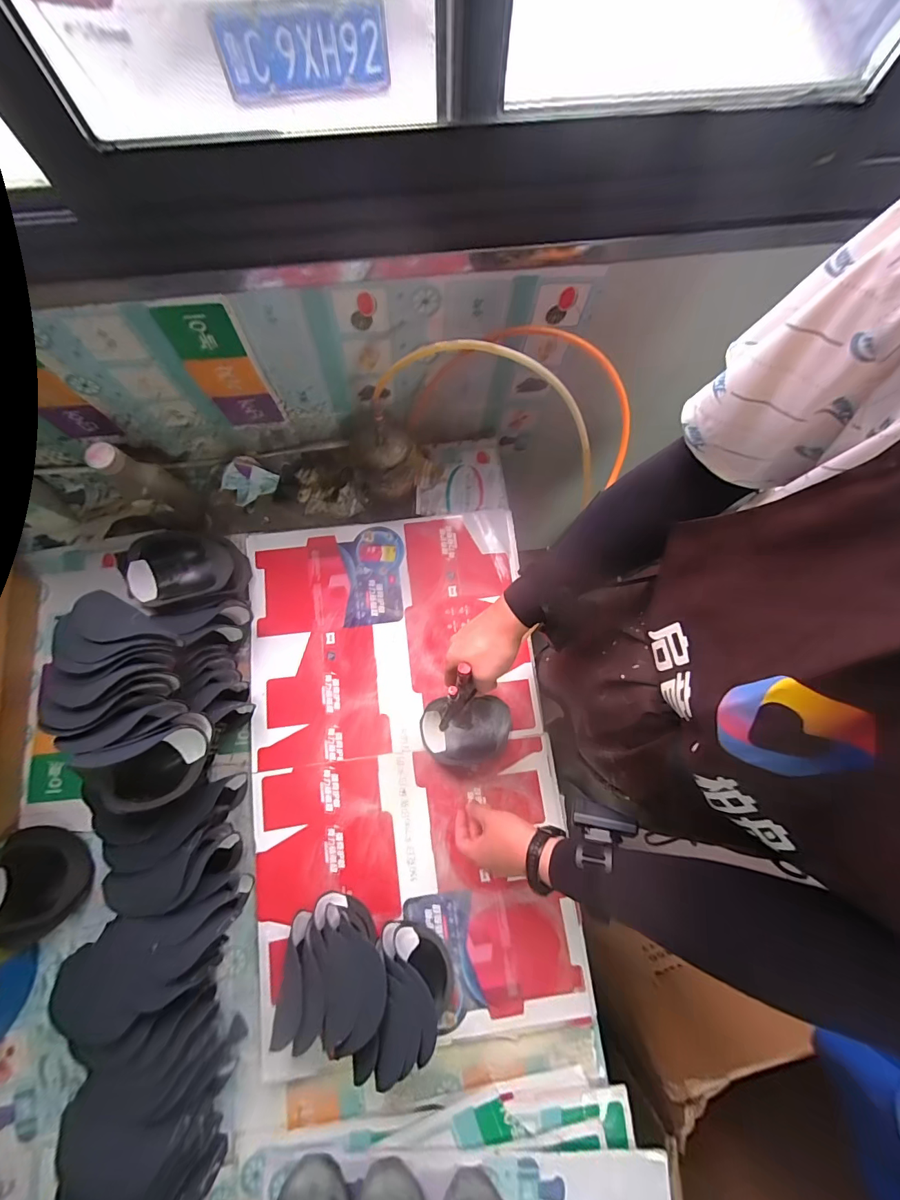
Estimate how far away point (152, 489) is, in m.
0.611
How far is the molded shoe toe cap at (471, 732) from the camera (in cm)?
65.6
